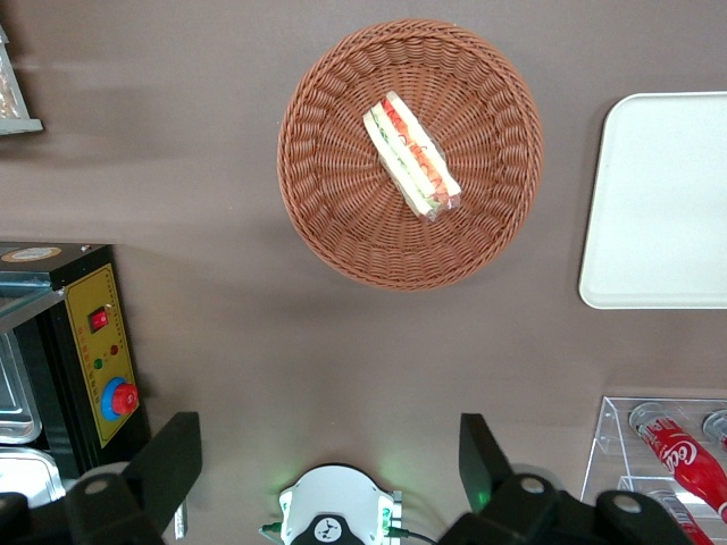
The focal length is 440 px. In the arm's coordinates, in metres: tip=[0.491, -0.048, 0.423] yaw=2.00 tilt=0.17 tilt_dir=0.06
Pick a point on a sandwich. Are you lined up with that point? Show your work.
Sandwich: pixel (411, 157)
Where the gripper would land: (374, 215)
Gap right in the picture ≈ 0.041 m
Gap up in the picture ≈ 0.075 m
Picture right, in the arm's axes = (cos(yaw), sin(yaw)) = (cos(2.00), sin(2.00)) = (-0.416, 0.909)
Picture up, in the arm's axes = (-sin(yaw), cos(yaw)) = (-0.909, -0.416)
Move = gap right × picture right + gap up × picture up = 0.041 × (-0.416, 0.909) + 0.075 × (-0.909, -0.416) = (-0.085, 0.006) m
Target = tip + move = (0.491, -0.048) + (-0.085, 0.006) = (0.406, -0.042) m
Length of the move = √((-0.085)² + 0.006²) = 0.085 m
Lined up (within 0.02 m)? 0.085 ≥ 0.02, so no
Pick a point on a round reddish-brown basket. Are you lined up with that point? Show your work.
Round reddish-brown basket: pixel (341, 216)
Where the gripper would land: (374, 215)
Gap right in the picture ≈ -0.042 m
Gap up in the picture ≈ -0.001 m
Picture right, in the arm's axes = (cos(yaw), sin(yaw)) = (cos(2.00), sin(2.00)) = (-0.416, 0.909)
Picture up, in the arm's axes = (-sin(yaw), cos(yaw)) = (-0.909, -0.416)
Move = gap right × picture right + gap up × picture up = -0.042 × (-0.416, 0.909) + (-0.001) × (-0.909, -0.416) = (0.018, -0.038) m
Target = tip + move = (0.491, -0.048) + (0.018, -0.038) = (0.509, -0.086) m
Length of the move = √(0.018² + (-0.038)²) = 0.042 m
Lined up (within 0.02 m)? 0.042 ≥ 0.02, so no
